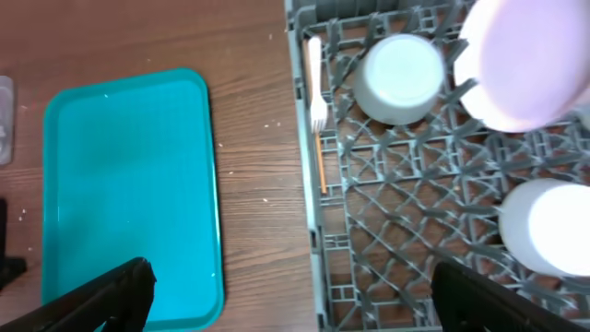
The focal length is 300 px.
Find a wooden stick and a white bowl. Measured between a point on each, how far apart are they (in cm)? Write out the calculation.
Wooden stick: at (320, 161), depth ≈ 43.7 cm
White bowl: at (400, 78), depth ≈ 36.6 cm
Difference across the image ≈ 13.7 cm
Depth difference = 43.7 − 36.6 = 7.1 cm
Distance = √(difference across the image² + depth difference²) = √(13.7² + 7.1²) = 15.4 cm
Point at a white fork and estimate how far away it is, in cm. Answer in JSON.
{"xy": [316, 83], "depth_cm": 43.8}
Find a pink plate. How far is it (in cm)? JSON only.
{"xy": [525, 64], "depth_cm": 33.7}
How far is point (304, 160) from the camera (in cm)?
36.3
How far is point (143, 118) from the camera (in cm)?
51.2
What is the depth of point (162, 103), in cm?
51.1
